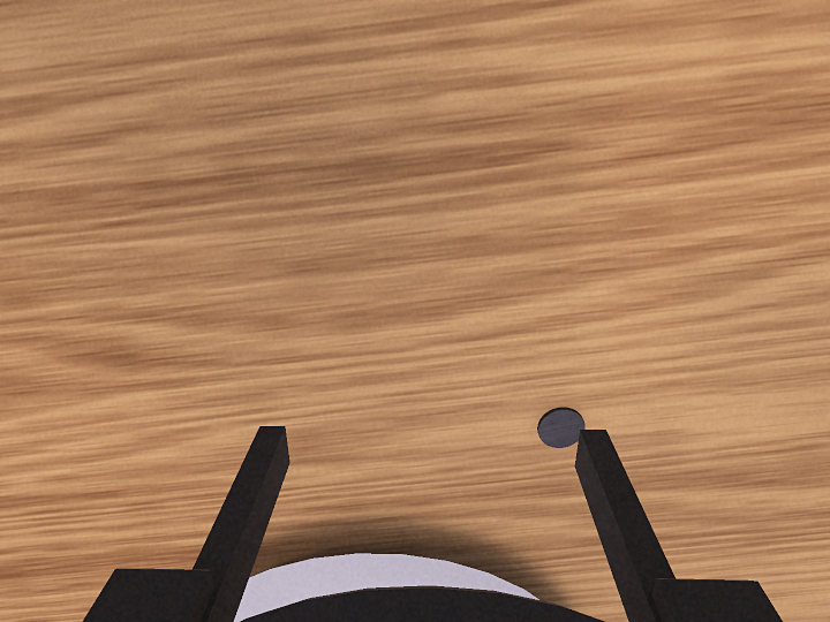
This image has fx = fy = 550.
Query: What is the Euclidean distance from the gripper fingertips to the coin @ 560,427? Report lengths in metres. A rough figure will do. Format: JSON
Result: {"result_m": 0.10}
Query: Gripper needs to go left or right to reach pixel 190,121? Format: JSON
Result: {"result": "left"}
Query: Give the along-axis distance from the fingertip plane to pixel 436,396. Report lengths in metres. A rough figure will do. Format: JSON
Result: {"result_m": 0.08}
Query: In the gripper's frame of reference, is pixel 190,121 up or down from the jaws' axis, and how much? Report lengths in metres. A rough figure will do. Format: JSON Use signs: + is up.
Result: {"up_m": 0.07}
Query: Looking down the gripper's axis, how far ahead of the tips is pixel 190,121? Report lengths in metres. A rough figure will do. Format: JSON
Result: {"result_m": 0.07}
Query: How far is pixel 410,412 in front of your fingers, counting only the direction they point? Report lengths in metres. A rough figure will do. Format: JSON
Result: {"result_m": 0.08}
